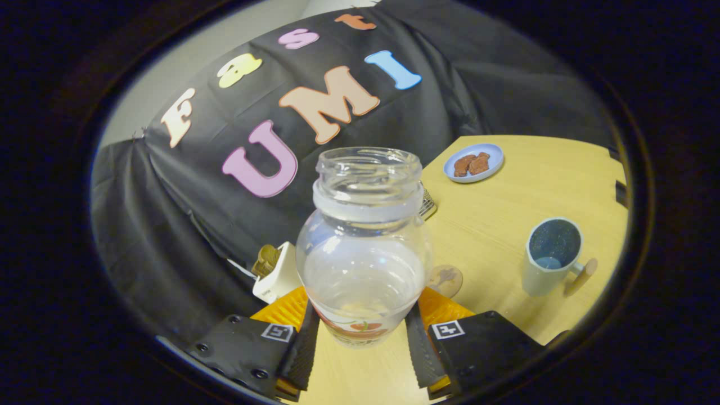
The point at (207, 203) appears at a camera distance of 59 centimetres.
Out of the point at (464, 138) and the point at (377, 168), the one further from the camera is the point at (464, 138).
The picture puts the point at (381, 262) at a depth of 8 centimetres.
